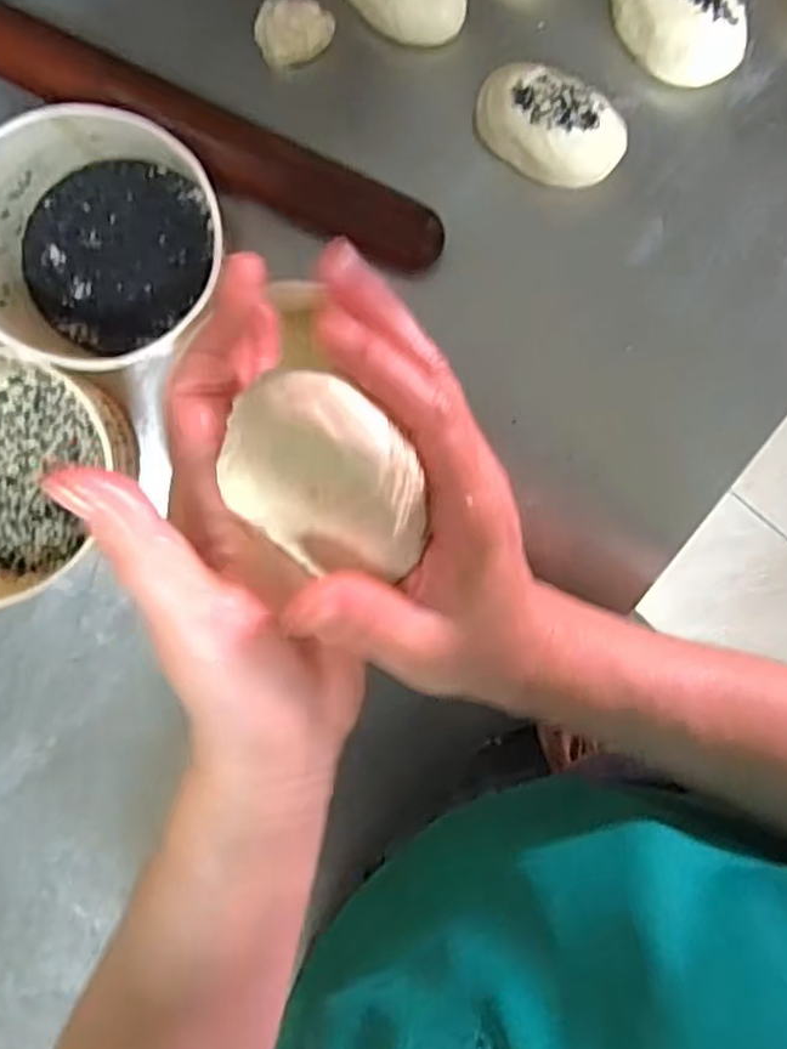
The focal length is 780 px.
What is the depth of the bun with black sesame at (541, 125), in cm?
46.2
